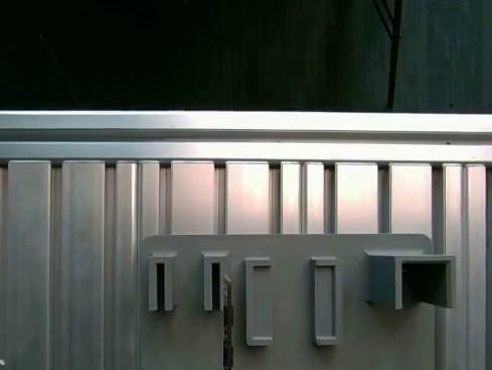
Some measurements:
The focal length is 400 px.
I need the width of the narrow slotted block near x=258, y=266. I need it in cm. 1.8 cm
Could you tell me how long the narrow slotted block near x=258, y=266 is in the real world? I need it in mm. 58 mm
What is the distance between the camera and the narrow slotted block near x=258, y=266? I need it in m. 0.271 m
